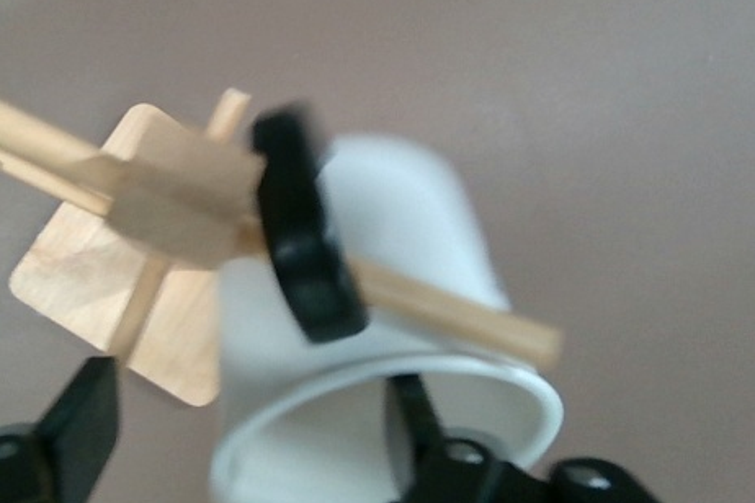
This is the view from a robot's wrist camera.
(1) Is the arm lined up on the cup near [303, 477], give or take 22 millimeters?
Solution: No.
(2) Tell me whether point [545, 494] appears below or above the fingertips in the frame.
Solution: Below.
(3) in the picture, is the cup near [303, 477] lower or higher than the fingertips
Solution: Lower.
